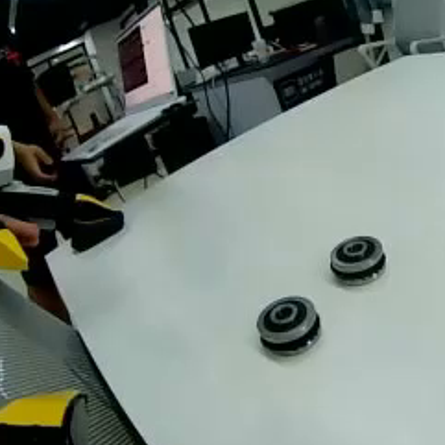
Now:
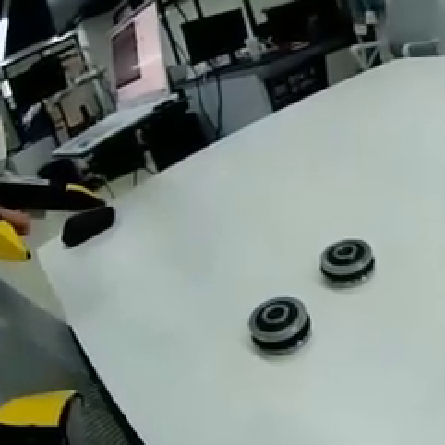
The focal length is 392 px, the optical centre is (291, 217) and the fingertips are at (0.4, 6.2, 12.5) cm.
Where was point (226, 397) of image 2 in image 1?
[233, 401]
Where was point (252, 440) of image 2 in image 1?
out of view
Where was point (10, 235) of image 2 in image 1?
[12, 244]
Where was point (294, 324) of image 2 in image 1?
[303, 323]
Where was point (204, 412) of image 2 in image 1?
[210, 416]
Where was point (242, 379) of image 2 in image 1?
[249, 381]
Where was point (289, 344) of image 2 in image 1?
[299, 344]
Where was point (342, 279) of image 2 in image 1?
[352, 277]
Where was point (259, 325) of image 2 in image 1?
[267, 326]
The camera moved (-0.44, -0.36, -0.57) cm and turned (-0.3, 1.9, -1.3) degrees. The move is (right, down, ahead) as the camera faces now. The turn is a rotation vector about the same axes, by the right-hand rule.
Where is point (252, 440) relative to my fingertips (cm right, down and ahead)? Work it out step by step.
Same point in image 1: out of view, so can't triangulate
Depth ≈ 20.0 cm
Right of the camera ≈ -2.3 cm
Down from the camera ≈ 13.0 cm
From the fingertips = (right, down, depth) − fingertips = (-2.3, 13.0, 20.0) − (0.4, 6.2, 12.5) = (-2.7, 6.8, 7.5) cm
Between the fingers? no
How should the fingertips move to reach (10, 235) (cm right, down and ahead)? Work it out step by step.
Same point in image 1: (12, 244)
Lens distortion: too large to triangulate
Depth ≈ 24.3 cm
Right of the camera ≈ -21.5 cm
Down from the camera ≈ 1.4 cm
From the fingertips = (right, down, depth) − fingertips = (-21.5, 1.4, 24.3) − (0.4, 6.2, 12.5) = (-21.9, -4.8, 11.8) cm
Between the fingers? no
